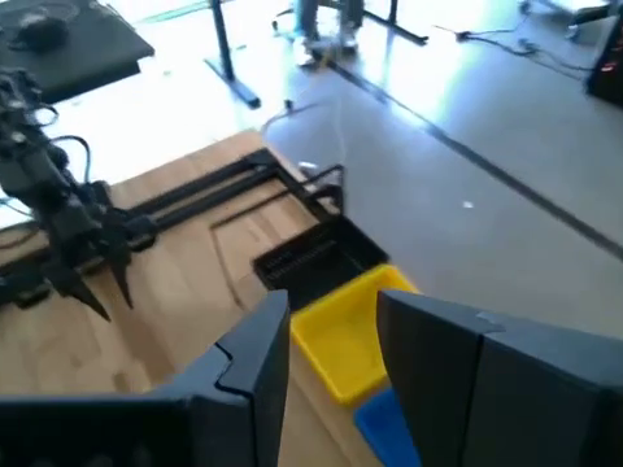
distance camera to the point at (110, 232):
0.55 m.
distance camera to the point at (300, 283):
0.62 m.
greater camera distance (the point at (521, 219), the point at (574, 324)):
The point at (521, 219).
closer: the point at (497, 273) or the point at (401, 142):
The point at (497, 273).
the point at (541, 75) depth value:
2.90 m.
